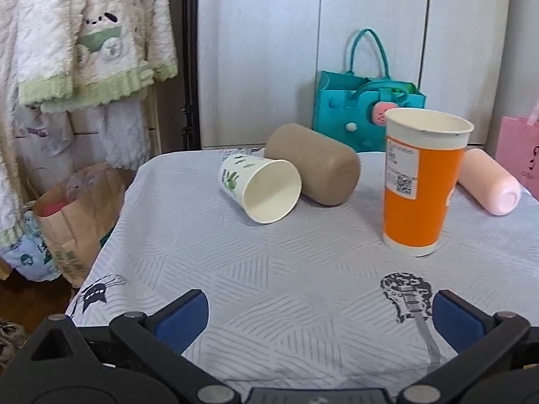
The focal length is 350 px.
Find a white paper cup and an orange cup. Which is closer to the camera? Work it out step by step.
White paper cup: pixel (265, 189), depth ≈ 36.1 cm
Orange cup: pixel (422, 184), depth ≈ 29.0 cm
Comparison: 29.0 < 36.1
Closer to the camera: orange cup
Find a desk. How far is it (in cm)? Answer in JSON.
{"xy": [312, 259], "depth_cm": 32.0}
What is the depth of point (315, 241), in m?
0.344
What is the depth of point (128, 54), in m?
0.595
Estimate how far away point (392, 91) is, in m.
0.852
